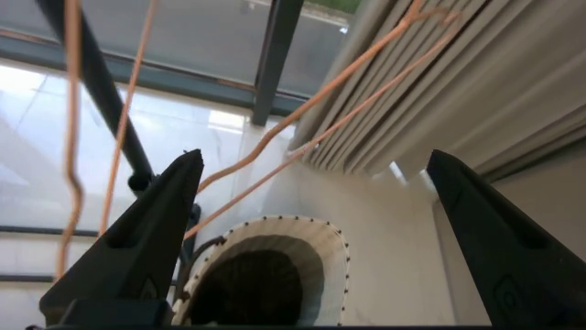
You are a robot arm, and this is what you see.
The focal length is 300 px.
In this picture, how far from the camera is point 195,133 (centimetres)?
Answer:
119 cm
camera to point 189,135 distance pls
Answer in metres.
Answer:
1.18 m
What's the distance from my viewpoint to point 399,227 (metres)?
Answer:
1.29 m
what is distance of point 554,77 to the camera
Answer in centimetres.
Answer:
84 cm
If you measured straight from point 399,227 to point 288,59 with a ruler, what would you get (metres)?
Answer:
0.84 m
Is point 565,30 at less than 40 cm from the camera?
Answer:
No
